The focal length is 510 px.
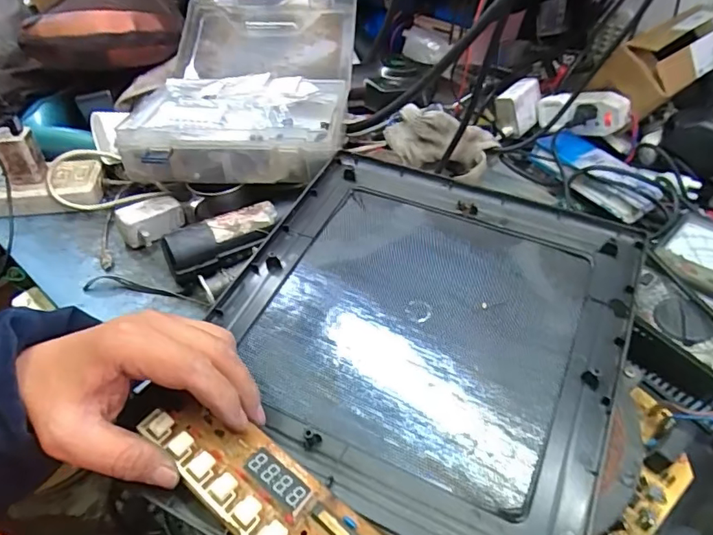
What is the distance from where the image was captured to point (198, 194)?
54.3 cm

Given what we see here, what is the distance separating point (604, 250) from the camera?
42.3cm

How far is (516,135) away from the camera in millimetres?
674

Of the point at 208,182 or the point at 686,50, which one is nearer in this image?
the point at 208,182

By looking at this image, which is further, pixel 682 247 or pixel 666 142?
pixel 666 142

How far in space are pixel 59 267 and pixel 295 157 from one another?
0.912ft

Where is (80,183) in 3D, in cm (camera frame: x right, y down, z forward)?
(-32.8, -10.0, 60.3)

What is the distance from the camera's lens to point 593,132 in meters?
0.659

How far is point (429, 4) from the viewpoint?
74.4 centimetres

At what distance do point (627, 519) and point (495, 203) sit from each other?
0.266 meters

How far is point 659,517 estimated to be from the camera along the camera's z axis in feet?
1.131

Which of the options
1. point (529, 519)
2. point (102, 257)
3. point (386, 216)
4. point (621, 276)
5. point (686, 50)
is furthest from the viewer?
point (686, 50)

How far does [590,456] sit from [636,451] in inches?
1.81

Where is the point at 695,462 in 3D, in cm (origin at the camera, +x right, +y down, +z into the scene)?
(25.5, 14.6, 38.0)

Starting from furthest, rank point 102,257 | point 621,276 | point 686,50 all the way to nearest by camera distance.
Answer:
1. point 686,50
2. point 102,257
3. point 621,276

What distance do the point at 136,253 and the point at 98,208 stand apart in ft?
0.297

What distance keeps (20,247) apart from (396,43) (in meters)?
0.586

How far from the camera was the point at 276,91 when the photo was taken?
0.577 meters

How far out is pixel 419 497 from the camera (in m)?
0.311

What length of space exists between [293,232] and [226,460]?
214 mm

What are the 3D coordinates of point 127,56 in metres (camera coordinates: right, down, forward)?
(-0.289, -0.266, 0.638)

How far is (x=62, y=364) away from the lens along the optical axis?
0.970 feet
